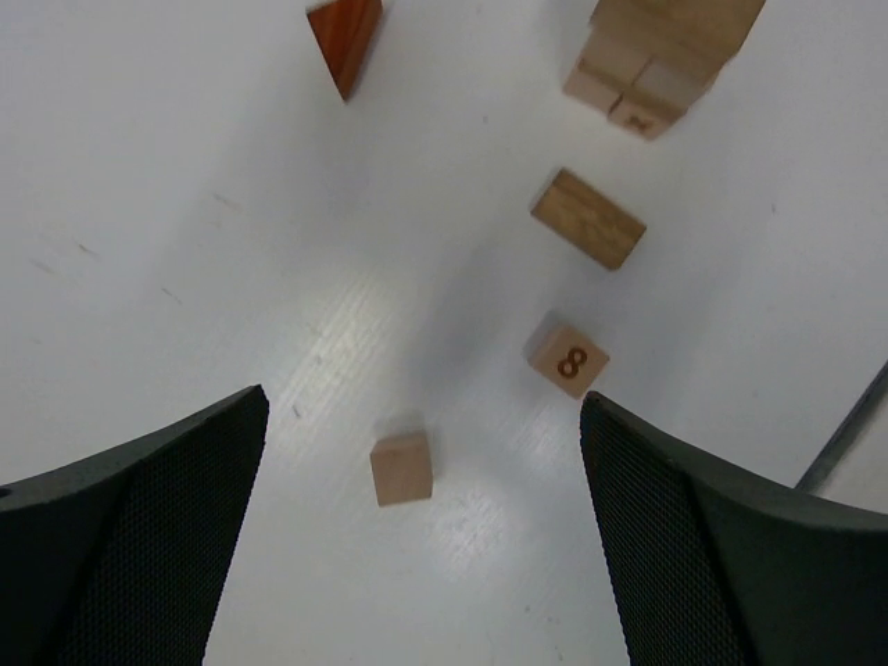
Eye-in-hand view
In image terms, the vertical direction the reddish-brown triangular block located at x=343, y=24 must move to reach the plain cube located at x=398, y=458 is down.
Side of the gripper the numbered cube located at x=569, y=360 is on (as seen in the image): right
The plain cube located at x=398, y=458, when compared with the numbered cube located at x=569, y=360 in the photo, sits on the left.
Vertical direction of the numbered cube located at x=569, y=360 from the reddish-brown triangular block located at x=343, y=24 in the frame: down
The sideways direction that takes the gripper toward the reddish-brown triangular block located at x=343, y=24 is left.
